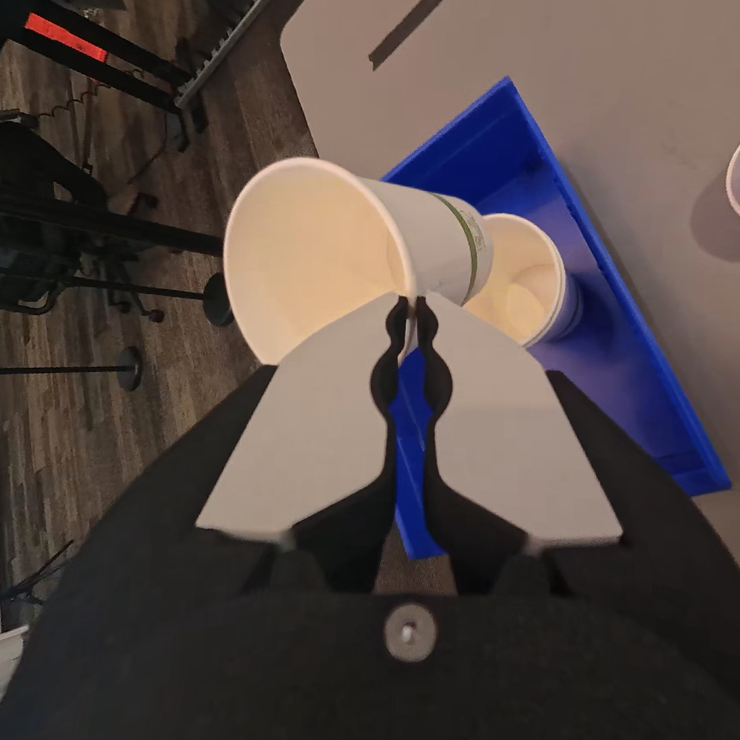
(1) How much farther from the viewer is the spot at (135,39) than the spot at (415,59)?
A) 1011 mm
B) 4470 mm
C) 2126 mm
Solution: C)
